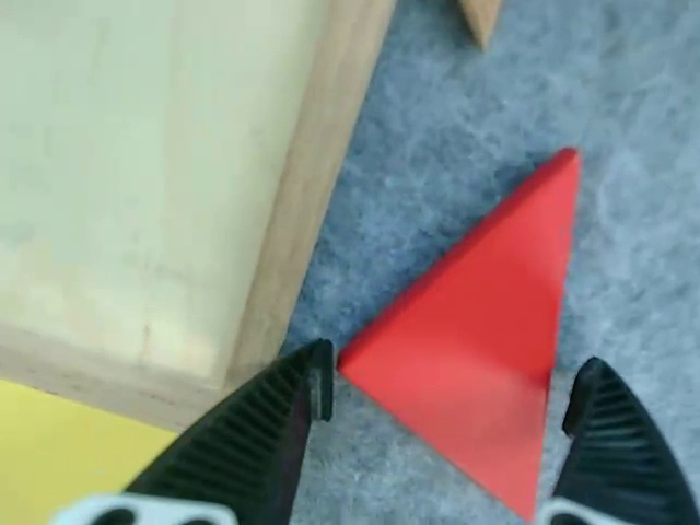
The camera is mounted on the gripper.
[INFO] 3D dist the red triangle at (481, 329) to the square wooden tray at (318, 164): 2 inches.
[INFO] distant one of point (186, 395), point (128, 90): Point (186, 395).
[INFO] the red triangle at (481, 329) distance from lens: 4 inches.
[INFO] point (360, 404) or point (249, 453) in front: Point (249, 453).
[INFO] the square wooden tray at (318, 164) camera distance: 4 inches.
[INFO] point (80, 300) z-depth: 5 inches.
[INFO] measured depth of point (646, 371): 5 inches.
